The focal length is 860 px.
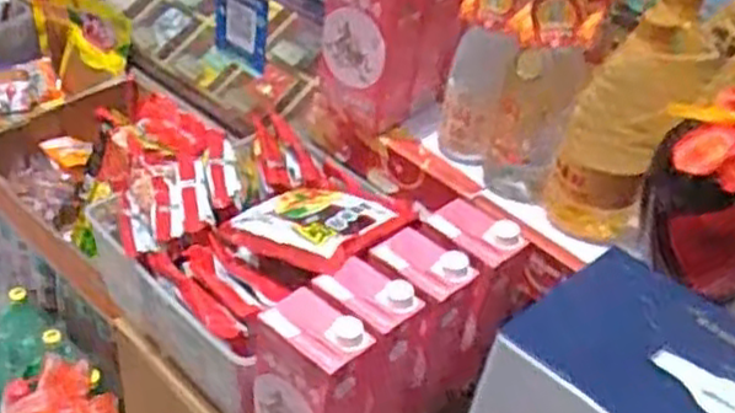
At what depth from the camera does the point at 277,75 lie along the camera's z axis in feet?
4.530

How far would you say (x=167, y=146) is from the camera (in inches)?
52.53

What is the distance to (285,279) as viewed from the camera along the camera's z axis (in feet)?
2.897

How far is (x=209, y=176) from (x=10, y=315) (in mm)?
615

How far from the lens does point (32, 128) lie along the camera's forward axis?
4.748 feet

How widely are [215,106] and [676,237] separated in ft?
2.833

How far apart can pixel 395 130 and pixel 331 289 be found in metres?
0.321

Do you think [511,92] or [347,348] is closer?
[347,348]

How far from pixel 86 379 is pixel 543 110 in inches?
31.59

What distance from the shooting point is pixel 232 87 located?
1.410 meters

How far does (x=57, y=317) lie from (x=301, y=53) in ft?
2.022

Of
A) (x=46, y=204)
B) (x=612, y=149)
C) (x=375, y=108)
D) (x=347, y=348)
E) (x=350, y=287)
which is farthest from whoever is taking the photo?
(x=46, y=204)

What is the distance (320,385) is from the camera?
2.438 feet

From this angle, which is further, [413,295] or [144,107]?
[144,107]

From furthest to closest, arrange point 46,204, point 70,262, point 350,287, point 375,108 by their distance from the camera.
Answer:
point 46,204 → point 70,262 → point 375,108 → point 350,287

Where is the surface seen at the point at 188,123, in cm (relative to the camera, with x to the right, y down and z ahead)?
(-30.0, -14.0, 142.4)

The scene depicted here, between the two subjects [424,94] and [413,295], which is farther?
[424,94]

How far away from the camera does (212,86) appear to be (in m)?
1.420

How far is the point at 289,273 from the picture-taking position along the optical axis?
879 millimetres

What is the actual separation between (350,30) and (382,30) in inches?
1.72

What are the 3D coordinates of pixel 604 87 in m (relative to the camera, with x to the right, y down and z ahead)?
(0.222, -0.112, 0.855)

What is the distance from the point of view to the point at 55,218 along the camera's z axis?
1.315 m

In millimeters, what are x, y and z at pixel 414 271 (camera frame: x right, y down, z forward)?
(44, 62, 837)
